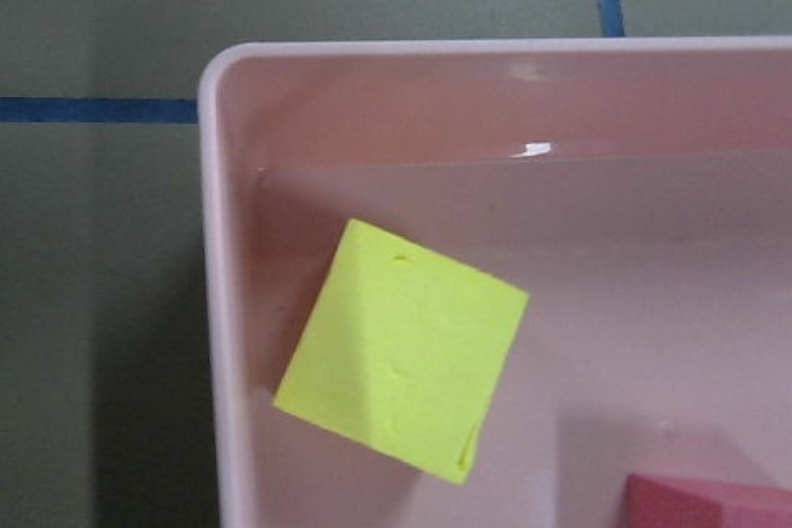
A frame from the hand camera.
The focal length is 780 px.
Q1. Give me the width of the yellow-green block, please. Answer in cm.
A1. 6.0 cm, roughly.

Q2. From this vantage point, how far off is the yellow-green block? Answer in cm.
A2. Approximately 23.5 cm.

